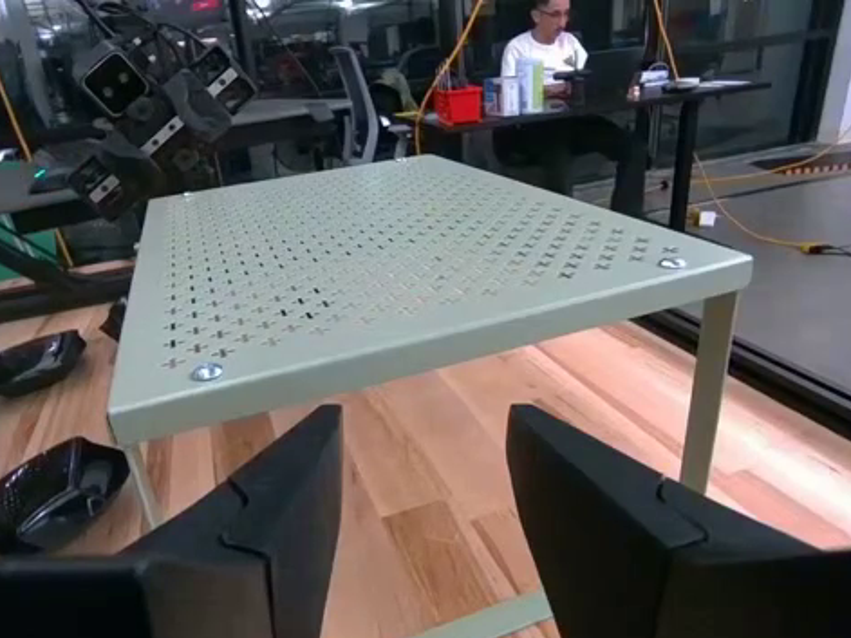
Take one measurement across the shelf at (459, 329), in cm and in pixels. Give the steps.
Actual size ≈ 22.8 cm
Endpoints: (118, 351), (736, 313)
Size in pixels = √((736 − 118)² + (351 − 313)²) = 619 px
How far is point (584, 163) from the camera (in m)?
3.23
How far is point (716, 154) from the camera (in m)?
4.24
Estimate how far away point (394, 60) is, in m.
3.59
